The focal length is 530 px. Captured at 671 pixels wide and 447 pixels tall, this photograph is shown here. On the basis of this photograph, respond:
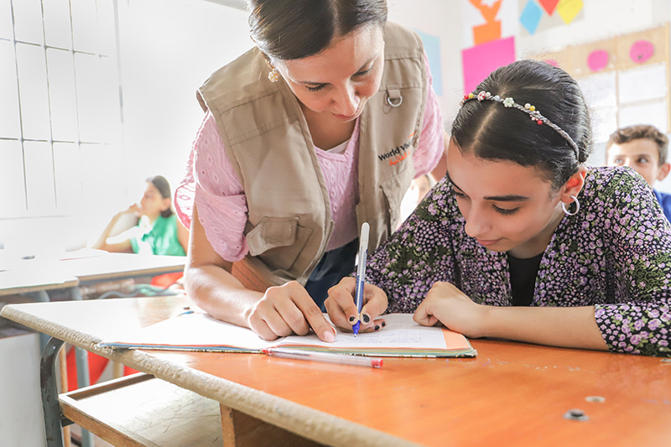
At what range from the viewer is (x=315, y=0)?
0.81 m

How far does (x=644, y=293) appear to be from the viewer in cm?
80

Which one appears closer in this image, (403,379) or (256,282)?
(403,379)

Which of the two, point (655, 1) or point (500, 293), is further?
point (655, 1)

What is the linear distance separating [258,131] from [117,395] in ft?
2.44

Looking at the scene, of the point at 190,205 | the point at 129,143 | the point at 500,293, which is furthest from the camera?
the point at 129,143

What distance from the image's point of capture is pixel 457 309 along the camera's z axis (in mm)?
856

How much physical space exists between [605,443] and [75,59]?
270 centimetres

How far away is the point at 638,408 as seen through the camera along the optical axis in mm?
497

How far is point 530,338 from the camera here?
786 mm

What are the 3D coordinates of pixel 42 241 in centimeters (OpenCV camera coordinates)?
(-133, 8, 240)

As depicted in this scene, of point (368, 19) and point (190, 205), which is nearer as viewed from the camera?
point (368, 19)

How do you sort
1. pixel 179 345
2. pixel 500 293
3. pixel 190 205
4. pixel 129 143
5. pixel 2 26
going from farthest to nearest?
pixel 129 143 > pixel 2 26 > pixel 190 205 > pixel 500 293 > pixel 179 345

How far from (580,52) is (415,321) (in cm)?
328

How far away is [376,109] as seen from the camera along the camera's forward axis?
3.87 feet

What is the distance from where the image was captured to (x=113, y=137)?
266cm

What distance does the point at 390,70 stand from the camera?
47.2 inches

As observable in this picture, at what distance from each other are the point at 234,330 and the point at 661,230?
72 cm

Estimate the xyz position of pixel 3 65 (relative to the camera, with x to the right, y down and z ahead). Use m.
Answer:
(-1.43, -0.68, 2.27)

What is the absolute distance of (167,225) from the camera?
3.00 m

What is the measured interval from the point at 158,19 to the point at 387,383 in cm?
274

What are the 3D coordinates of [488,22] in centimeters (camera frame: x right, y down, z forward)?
(115, -152, 398)

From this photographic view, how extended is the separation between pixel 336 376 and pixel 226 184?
1.90ft
